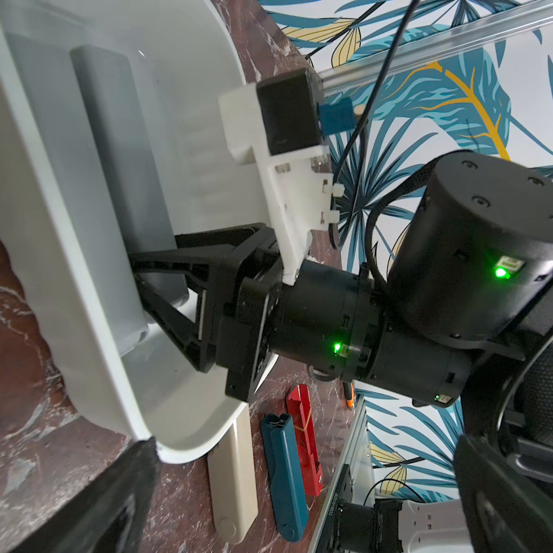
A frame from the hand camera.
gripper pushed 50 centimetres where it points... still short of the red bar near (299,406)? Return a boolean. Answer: False
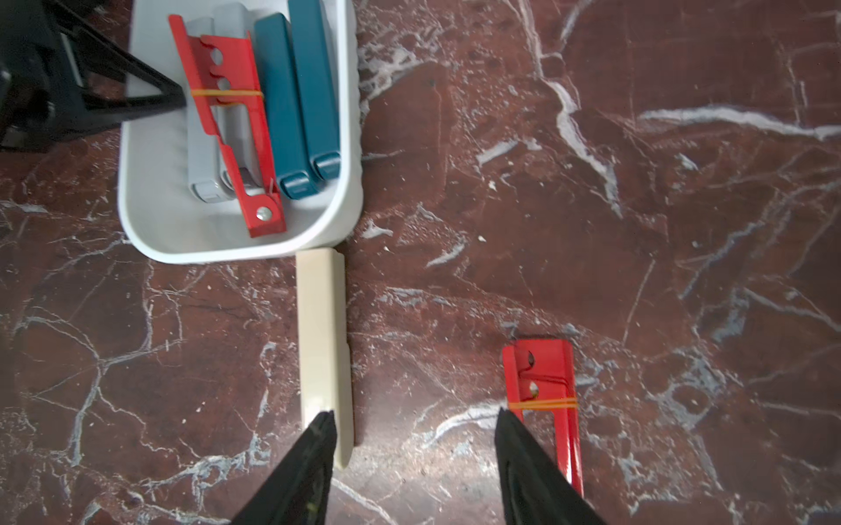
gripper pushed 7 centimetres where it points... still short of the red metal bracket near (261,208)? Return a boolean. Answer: True
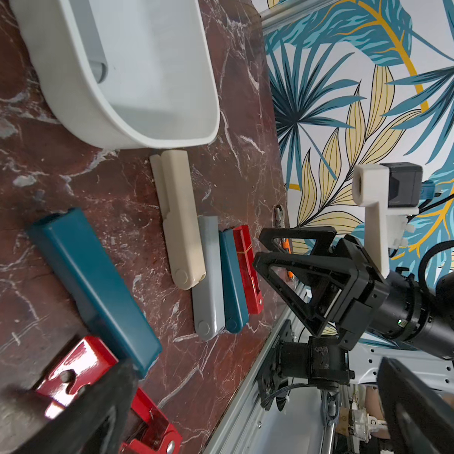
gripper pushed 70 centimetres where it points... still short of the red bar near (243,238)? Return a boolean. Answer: False
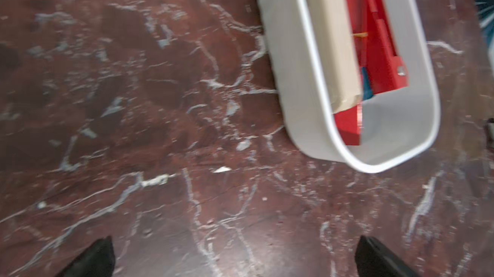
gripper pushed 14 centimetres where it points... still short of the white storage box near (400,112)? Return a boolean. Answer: True
